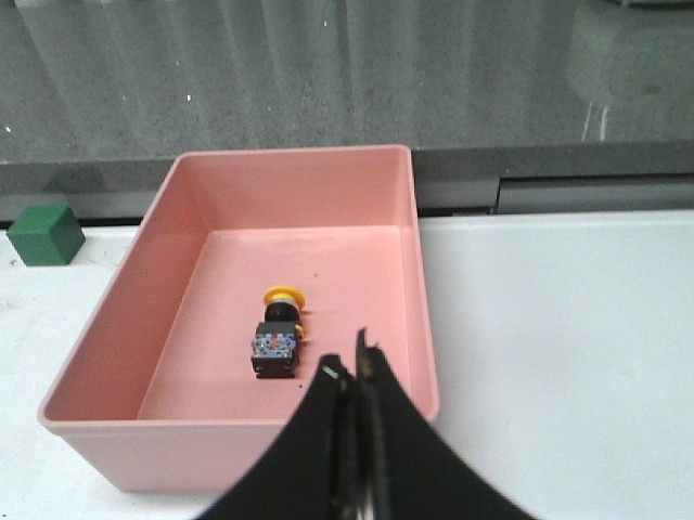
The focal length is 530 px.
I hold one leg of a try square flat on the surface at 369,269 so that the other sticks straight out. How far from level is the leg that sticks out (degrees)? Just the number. 89
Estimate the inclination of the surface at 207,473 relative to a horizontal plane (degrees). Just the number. 85
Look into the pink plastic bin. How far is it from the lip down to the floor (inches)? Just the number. 4.0
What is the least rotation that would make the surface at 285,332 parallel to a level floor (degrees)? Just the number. 2
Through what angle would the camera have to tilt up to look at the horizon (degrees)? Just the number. 42
